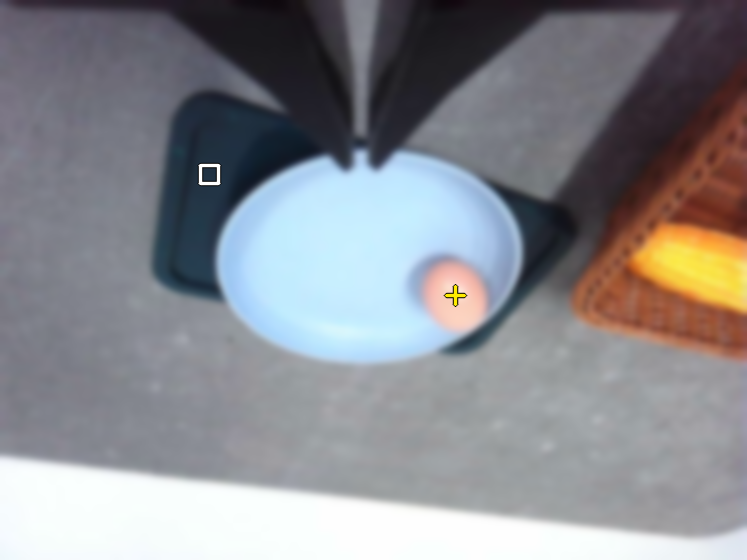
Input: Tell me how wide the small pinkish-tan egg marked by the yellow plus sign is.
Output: 2.0 in
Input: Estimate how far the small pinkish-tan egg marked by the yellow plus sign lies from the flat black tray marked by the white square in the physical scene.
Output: Close to 6.9 in.
